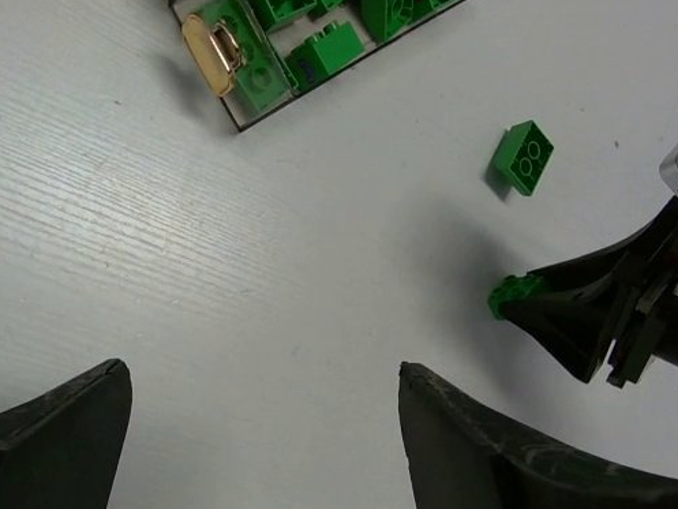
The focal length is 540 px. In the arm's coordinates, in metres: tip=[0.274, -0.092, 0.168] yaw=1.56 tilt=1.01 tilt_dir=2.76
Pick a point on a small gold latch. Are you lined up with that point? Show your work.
Small gold latch: at (214, 48)
Where the gripper would land if lowered straight down: (125, 349)
Offset right in the image ≈ 0.027 m
Offset up in the image ≈ 0.146 m
Image right, in the arm's axes = (cos(yaw), sin(yaw)) = (cos(1.56), sin(1.56)) = (0.011, 1.000)
Image up, in the arm's axes = (-sin(yaw), cos(yaw)) = (-1.000, 0.011)
Move = offset right · image right + offset up · image up = 0.027 · (0.011, 1.000) + 0.146 · (-1.000, 0.011) = (-0.146, 0.029) m
Goal = tip + move = (0.274, -0.092) + (-0.146, 0.029) = (0.128, -0.063) m
Distance to move = √((-0.146)² + 0.029²) = 0.149 m
Lined up (within 0.02 m)? 0.149 ≥ 0.02, so no
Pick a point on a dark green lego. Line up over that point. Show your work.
Dark green lego: at (326, 52)
Where the gripper would land if lowered straight down: (125, 349)
Offset right in the image ≈ 0.097 m
Offset up in the image ≈ 0.166 m
Image right, in the arm's axes = (cos(yaw), sin(yaw)) = (cos(1.56), sin(1.56)) = (0.011, 1.000)
Image up, in the arm's axes = (-sin(yaw), cos(yaw)) = (-1.000, 0.011)
Move = offset right · image right + offset up · image up = 0.097 · (0.011, 1.000) + 0.166 · (-1.000, 0.011) = (-0.165, 0.099) m
Goal = tip + move = (0.274, -0.092) + (-0.165, 0.099) = (0.109, 0.007) m
Distance to move = √((-0.165)² + 0.099²) = 0.192 m
Lined up before the move (within 0.02 m)? 0.192 ≥ 0.02, so no
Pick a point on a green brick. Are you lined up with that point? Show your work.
Green brick: at (524, 152)
Where the gripper would land if lowered straight down: (125, 349)
Offset right in the image ≈ 0.283 m
Offset up in the image ≈ 0.144 m
Image right, in the arm's axes = (cos(yaw), sin(yaw)) = (cos(1.56), sin(1.56)) = (0.011, 1.000)
Image up, in the arm's axes = (-sin(yaw), cos(yaw)) = (-1.000, 0.011)
Move = offset right · image right + offset up · image up = 0.283 · (0.011, 1.000) + 0.144 · (-1.000, 0.011) = (-0.141, 0.285) m
Goal = tip + move = (0.274, -0.092) + (-0.141, 0.285) = (0.133, 0.193) m
Distance to move = √((-0.141)² + 0.285²) = 0.318 m
Lined up (within 0.02 m)? 0.318 ≥ 0.02, so no
